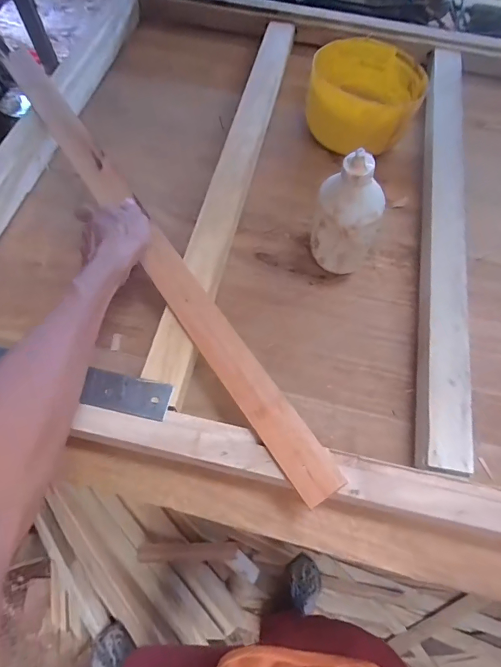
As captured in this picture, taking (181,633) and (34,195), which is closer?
(34,195)

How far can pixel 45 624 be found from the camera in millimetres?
1194

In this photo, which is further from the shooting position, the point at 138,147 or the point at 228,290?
the point at 138,147

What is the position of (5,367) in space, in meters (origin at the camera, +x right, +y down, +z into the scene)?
(-0.157, 0.022, 0.258)

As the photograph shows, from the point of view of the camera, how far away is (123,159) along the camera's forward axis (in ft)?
1.981

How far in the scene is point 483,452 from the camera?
1.432ft

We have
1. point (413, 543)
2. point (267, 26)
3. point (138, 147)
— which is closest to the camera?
point (413, 543)

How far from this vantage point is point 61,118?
0.572 meters

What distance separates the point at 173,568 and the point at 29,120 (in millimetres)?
1135

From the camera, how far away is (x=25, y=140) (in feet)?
1.829

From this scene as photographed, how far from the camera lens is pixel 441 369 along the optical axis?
0.435 meters

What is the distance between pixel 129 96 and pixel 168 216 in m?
0.283

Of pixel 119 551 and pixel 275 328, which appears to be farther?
pixel 119 551

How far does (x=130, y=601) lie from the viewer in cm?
113.0

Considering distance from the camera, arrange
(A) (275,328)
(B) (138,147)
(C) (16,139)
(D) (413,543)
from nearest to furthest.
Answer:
(D) (413,543) < (A) (275,328) < (C) (16,139) < (B) (138,147)

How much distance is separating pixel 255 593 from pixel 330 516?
1.075 metres

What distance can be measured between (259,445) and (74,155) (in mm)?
451

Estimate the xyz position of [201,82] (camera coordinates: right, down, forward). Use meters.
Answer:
(-0.085, -0.439, 0.704)

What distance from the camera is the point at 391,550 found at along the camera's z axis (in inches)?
15.43

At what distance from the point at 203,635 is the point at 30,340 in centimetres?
116.9

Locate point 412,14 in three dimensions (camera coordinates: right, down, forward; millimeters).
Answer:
(347, -685, 864)

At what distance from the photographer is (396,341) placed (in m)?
0.486

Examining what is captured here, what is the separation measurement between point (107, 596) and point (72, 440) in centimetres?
100.8
